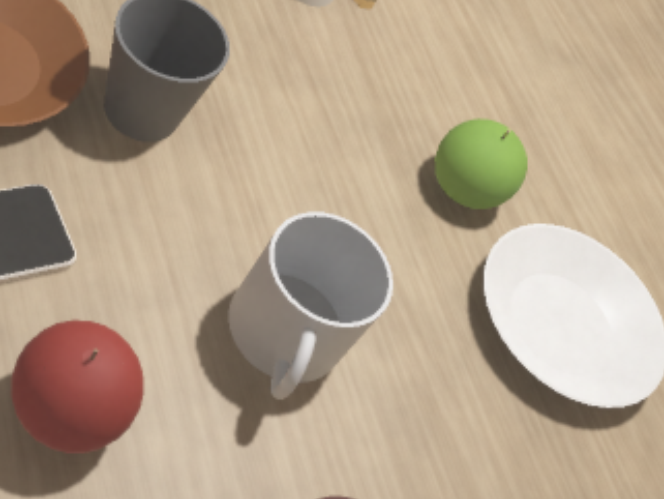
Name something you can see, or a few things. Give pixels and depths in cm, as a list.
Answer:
- cup (166, 48): 84.0 cm

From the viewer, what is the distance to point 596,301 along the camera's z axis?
3.052 ft

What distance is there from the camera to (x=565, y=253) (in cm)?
93.2

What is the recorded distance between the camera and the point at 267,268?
720mm

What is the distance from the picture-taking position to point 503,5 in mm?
1109

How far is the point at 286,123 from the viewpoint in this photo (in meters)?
0.905

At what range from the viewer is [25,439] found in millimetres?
671
